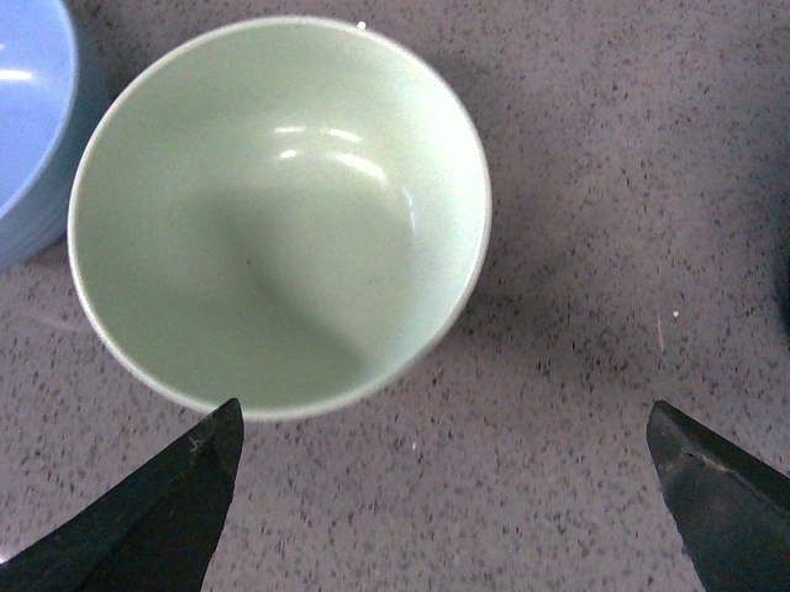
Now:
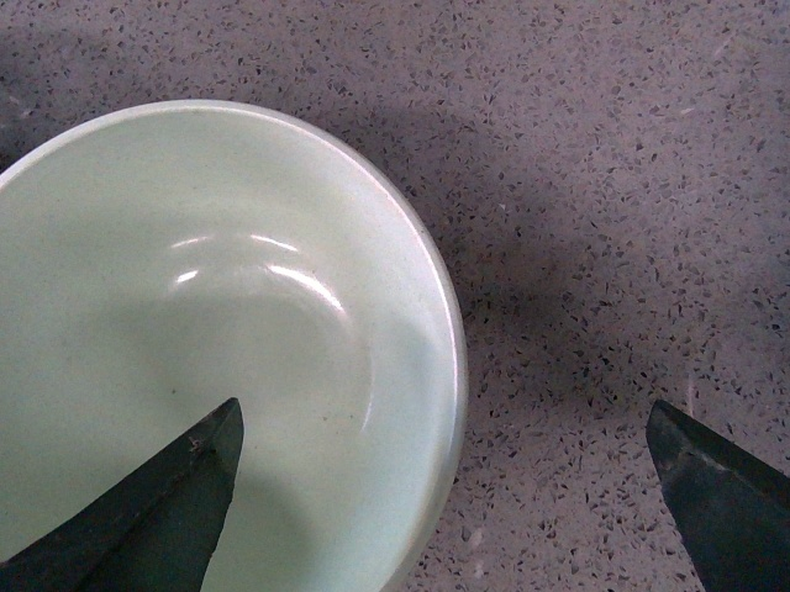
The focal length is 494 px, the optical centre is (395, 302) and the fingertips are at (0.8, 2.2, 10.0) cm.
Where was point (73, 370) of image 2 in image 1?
[174, 234]
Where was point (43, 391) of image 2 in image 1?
[152, 246]
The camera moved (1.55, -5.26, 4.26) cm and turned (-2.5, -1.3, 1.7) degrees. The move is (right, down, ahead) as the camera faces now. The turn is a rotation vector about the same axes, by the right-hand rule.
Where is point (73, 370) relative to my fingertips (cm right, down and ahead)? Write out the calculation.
In image 1: (174, 234)
Lens distortion: small
Without the rotation = (174, 234) rotated by (2.5, 1.3, -1.7) degrees = (184, 219)
Shift in y = 219 - 370 = -151 px
Pixels from centre = 219 - 302 = -83 px
Depth = (focal length * move down - pixels from centre * move ahead) / shift = (494 * (-5.26) - (-83) * 4.26) / (-151) = (-2598.44 - (-353.58)) / (-151) = -2244.86 / (-151) = 14.9 cm
Right of the camera ≈ -9.9 cm
Down from the camera ≈ 2.1 cm
From the fingertips = (right, down, depth) - fingertips = (-9.9, 2.1, 14.9) - (0.8, 2.2, 10.0) = (-10.7, -0.1, 4.9) cm
Between the fingers? no
